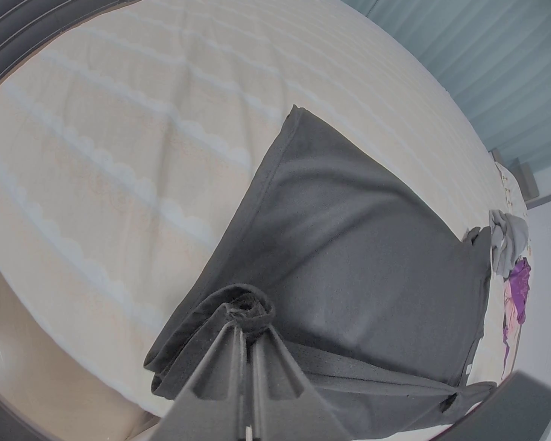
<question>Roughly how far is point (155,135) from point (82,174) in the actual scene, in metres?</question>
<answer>Roughly 0.077 metres.</answer>
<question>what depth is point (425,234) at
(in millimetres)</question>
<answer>Somewhere near 257 millimetres.</answer>
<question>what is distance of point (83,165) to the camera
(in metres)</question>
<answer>0.122 metres or so.</answer>
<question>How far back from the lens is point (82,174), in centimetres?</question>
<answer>Around 12.0 centimetres.</answer>
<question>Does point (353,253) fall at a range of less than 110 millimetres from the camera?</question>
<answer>No.</answer>
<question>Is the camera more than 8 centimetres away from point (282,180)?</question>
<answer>Yes.</answer>
